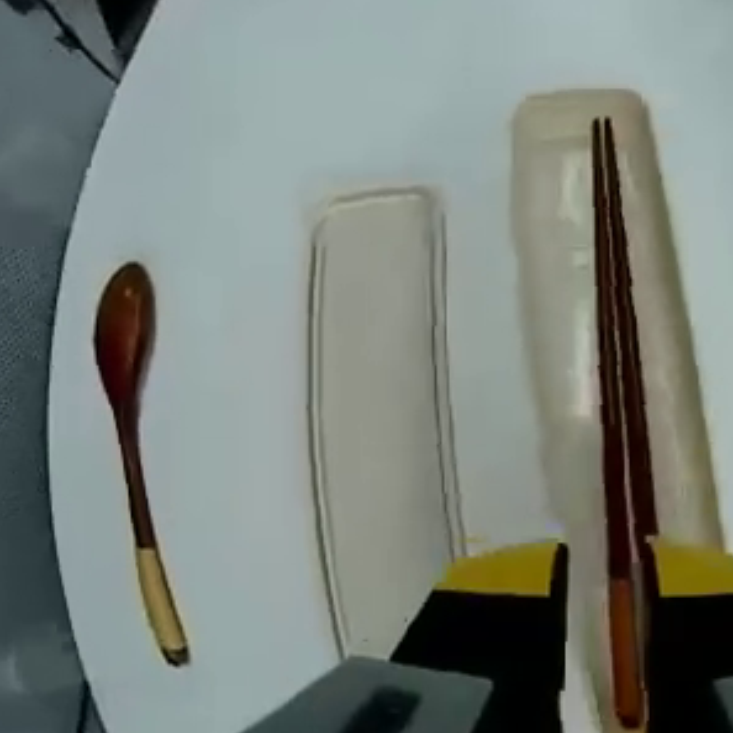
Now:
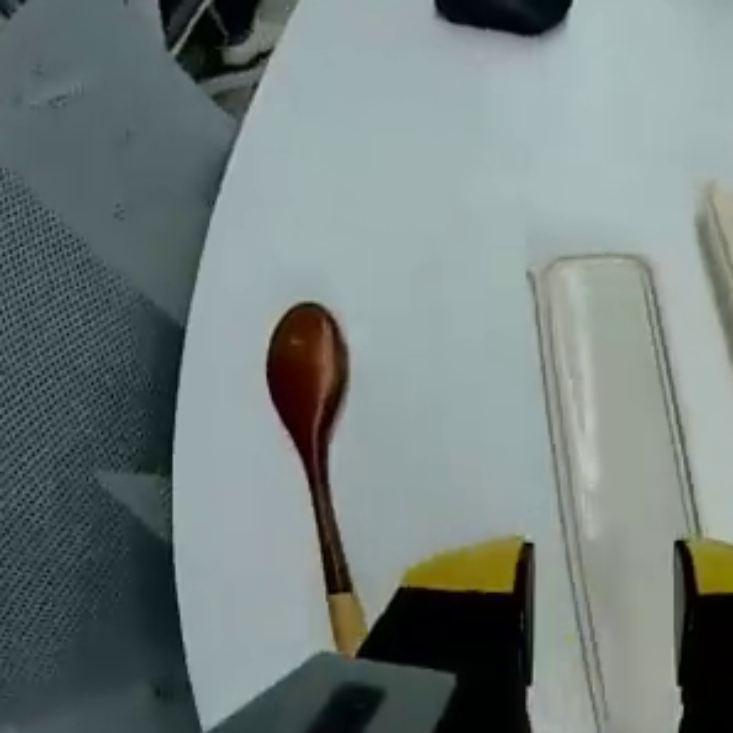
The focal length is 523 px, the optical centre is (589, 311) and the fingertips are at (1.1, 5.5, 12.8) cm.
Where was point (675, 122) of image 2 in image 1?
[526, 21]
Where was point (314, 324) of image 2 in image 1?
[131, 285]
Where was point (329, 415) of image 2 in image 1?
[135, 375]
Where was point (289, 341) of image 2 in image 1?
[111, 303]
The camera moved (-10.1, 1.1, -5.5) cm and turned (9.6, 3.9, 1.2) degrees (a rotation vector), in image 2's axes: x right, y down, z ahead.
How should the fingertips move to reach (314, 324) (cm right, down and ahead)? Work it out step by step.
Same point in image 1: (131, 285)
Lens distortion: too large to triangulate
Estimated depth ≈ 21.0 cm
Right of the camera ≈ -12.3 cm
Down from the camera ≈ 0.6 cm
From the fingertips = (right, down, depth) − fingertips = (-12.3, 0.6, 21.0) − (1.1, 5.5, 12.8) = (-13.4, -4.9, 8.2) cm
Would the fingertips close on that exact spot? no
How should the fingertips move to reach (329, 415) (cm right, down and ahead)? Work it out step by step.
Same point in image 1: (135, 375)
Lens distortion: too large to triangulate
Estimated depth ≈ 19.8 cm
Right of the camera ≈ -11.0 cm
Down from the camera ≈ 4.4 cm
From the fingertips = (right, down, depth) − fingertips = (-11.0, 4.4, 19.8) − (1.1, 5.5, 12.8) = (-12.1, -1.1, 7.0) cm
Would the fingertips close on that exact spot? no
